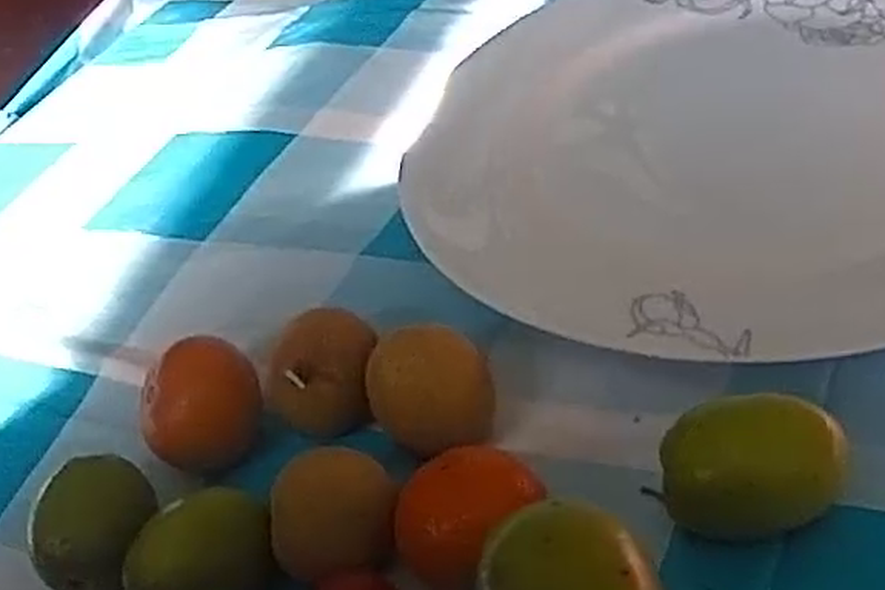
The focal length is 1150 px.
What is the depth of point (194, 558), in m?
0.220
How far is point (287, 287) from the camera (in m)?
0.312
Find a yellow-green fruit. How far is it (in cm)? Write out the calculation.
Position in the image: (754, 464)
Endpoints: (662, 467), (847, 467)
Size in pixels = 847 - 662 = 185 px
Physical size ≈ 3.5 cm
Depth = focal length · physical size / size in pixels = 1150 · 3.5 / 185 = 21.8 cm
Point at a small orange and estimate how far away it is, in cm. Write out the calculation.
Position in the image: (465, 492)
Endpoints: (411, 569), (507, 451)
Size in pixels = √((507 - 411)² + (569 - 451)²) = 152 px
Physical size ≈ 3.0 cm
Depth = focal length · physical size / size in pixels = 1150 · 3.0 / 152 = 22.7 cm
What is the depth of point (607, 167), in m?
0.316
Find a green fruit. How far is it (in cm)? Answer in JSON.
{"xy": [88, 512], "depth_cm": 23.4}
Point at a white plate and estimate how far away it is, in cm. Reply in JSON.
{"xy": [747, 150], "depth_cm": 31.2}
